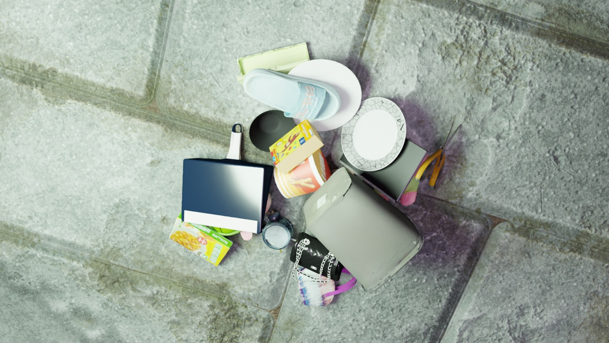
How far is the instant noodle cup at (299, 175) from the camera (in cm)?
116.3
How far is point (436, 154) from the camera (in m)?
1.105
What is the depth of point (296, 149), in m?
1.099
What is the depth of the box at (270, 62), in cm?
111.3
